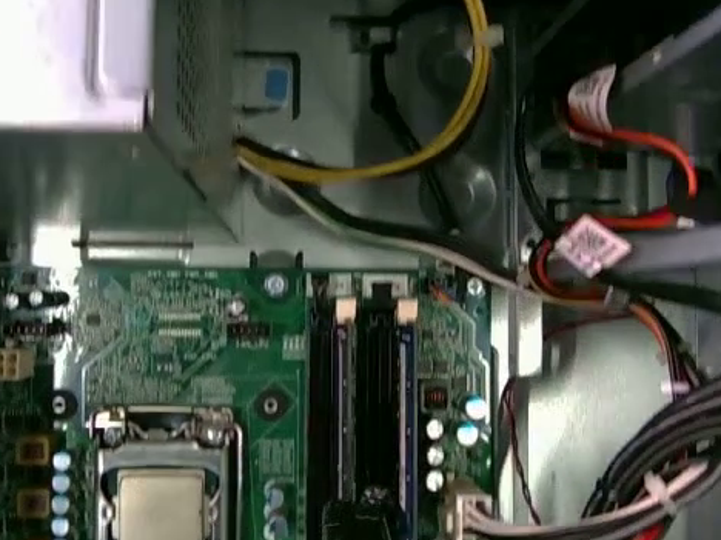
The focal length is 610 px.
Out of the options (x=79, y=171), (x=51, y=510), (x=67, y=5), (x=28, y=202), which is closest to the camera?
(x=67, y=5)

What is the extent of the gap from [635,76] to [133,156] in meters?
0.140

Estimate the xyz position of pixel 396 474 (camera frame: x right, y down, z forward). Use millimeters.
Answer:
(12, 69, 206)

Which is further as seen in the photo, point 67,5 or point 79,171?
point 79,171

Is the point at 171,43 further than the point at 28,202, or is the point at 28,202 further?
the point at 28,202

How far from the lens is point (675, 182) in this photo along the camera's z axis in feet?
0.544

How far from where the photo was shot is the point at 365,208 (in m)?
0.235

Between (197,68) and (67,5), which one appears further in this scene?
(197,68)

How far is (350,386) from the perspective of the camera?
21.6 centimetres

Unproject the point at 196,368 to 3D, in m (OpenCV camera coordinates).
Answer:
(-0.059, 0.035, 0.215)

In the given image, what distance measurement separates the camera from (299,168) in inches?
7.92

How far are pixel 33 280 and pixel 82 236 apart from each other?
28mm

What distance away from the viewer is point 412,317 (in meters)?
0.205

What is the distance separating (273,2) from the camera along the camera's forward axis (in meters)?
0.239

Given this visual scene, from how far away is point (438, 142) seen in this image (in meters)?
0.184

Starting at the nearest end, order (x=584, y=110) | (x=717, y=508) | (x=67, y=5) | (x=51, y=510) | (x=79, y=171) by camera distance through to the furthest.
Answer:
(x=67, y=5) → (x=79, y=171) → (x=584, y=110) → (x=51, y=510) → (x=717, y=508)

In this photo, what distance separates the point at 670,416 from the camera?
7.06 inches

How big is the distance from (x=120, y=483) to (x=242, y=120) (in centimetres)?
14.0

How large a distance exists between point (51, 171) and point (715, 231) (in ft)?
0.424

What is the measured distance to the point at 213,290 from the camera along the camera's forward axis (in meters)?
0.218

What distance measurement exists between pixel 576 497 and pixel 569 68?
0.163m

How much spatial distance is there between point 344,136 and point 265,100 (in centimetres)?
3.3

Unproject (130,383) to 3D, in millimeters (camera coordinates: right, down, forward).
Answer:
(-83, 41, 212)
